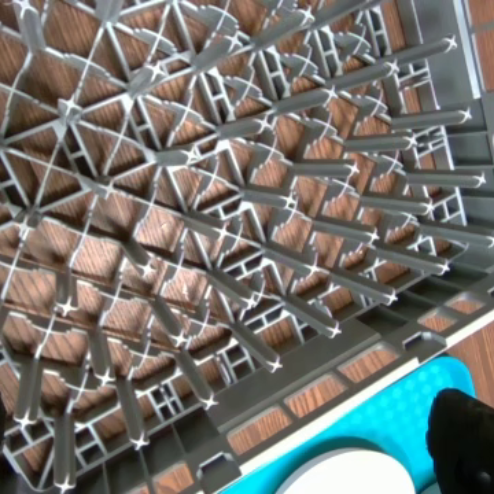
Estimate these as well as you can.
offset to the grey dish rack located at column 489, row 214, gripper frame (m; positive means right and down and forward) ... +0.256, +0.083, +0.319
